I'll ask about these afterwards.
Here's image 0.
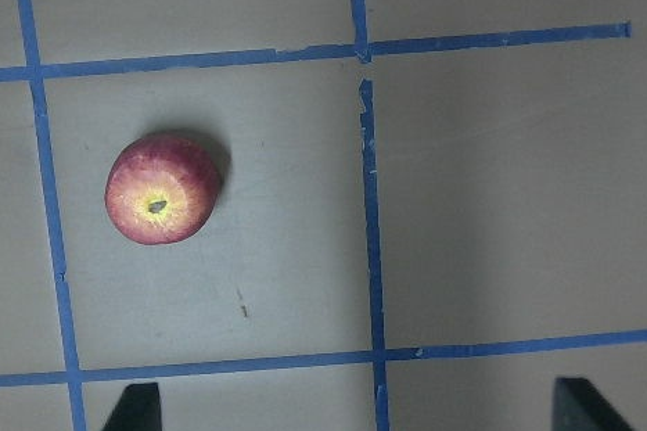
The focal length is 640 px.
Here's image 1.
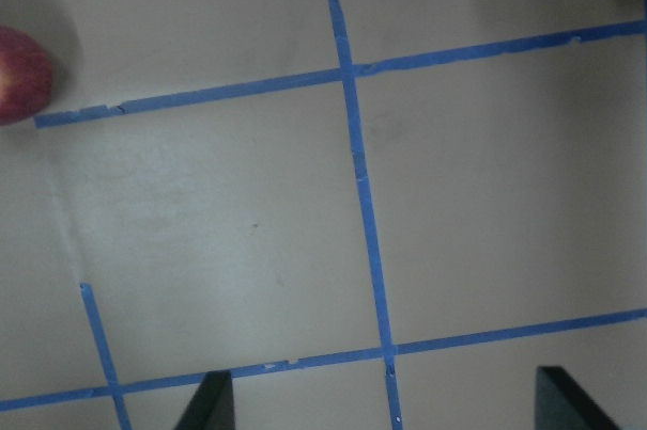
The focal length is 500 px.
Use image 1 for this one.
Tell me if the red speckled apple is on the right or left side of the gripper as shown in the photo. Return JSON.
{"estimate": "left"}
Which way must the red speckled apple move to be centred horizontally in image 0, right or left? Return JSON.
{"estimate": "right"}
